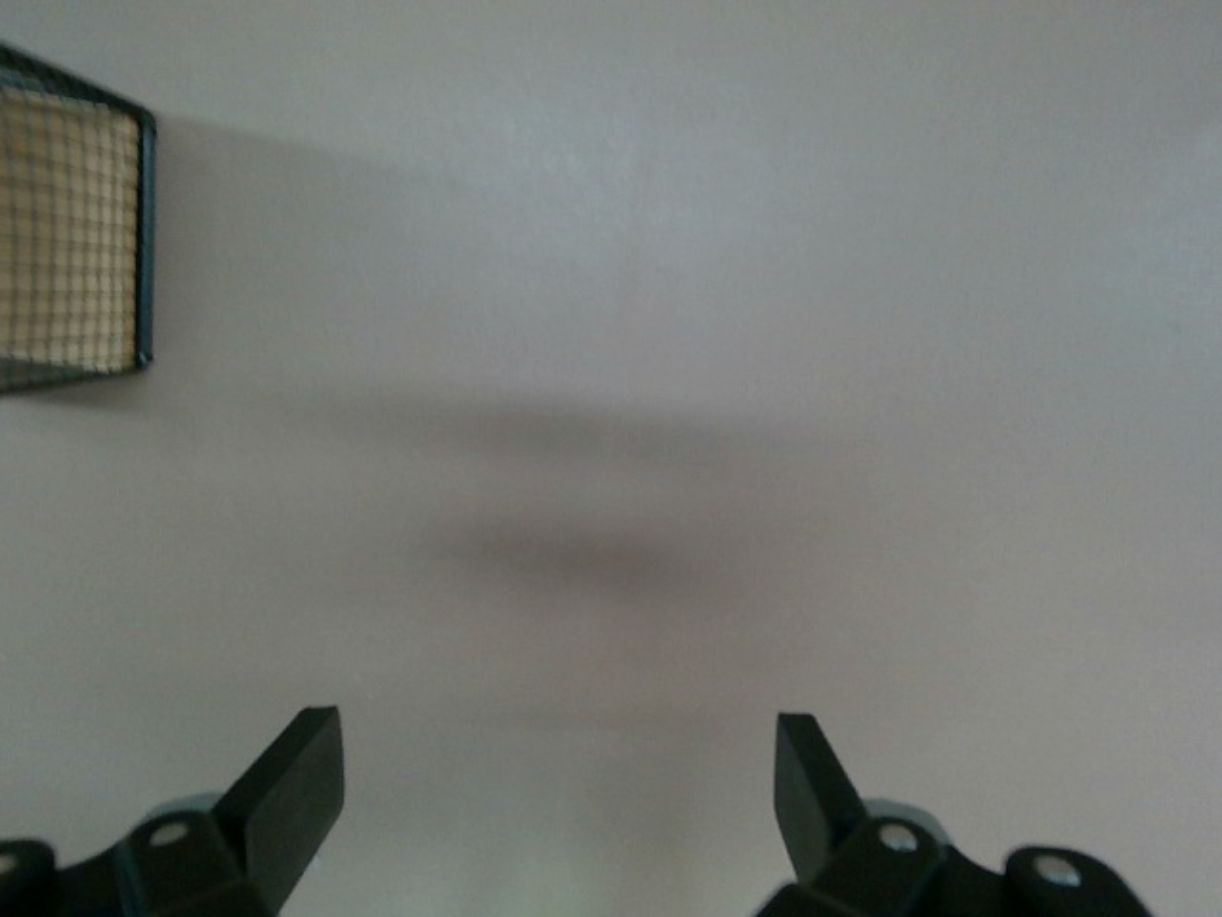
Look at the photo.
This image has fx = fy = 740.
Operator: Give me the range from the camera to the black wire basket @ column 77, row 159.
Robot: 39.6 cm
